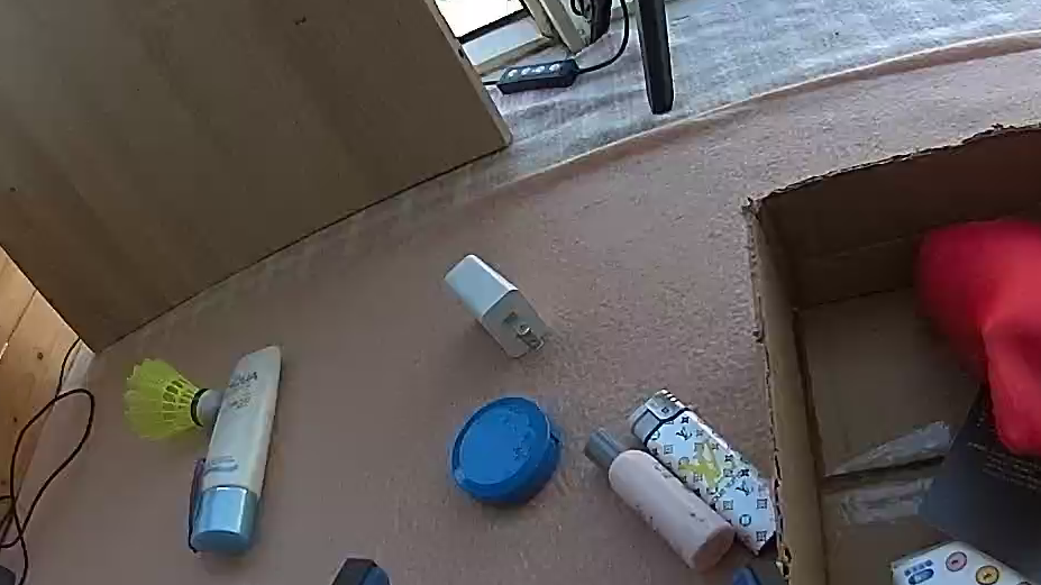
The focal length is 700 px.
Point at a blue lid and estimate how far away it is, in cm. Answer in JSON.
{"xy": [507, 449], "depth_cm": 29.8}
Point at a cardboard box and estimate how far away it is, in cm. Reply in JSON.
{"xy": [856, 368], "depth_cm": 24.7}
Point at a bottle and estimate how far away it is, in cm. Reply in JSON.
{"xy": [700, 536], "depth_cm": 23.0}
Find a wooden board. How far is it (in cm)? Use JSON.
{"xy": [189, 54], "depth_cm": 41.3}
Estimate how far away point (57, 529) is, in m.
0.51
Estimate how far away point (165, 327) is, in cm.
59.3
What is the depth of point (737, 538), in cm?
24.2
